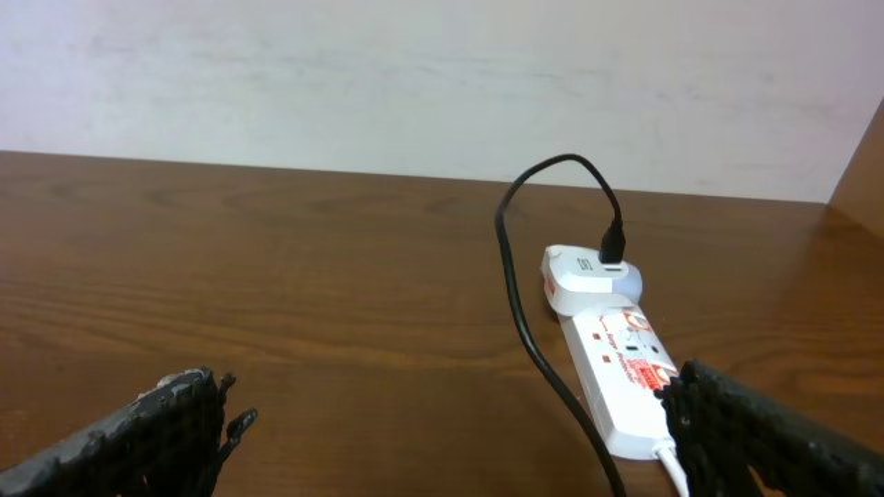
> Seen from the wrist camera, if a straight sideways move brings the gripper against the white adapter at pixel (587, 271), which side of the white adapter at pixel (587, 271), right or left, gets touched?
left
> Which way should the gripper move sideways to bump into the white adapter at pixel (587, 271), left or right, from the camera's view?
right
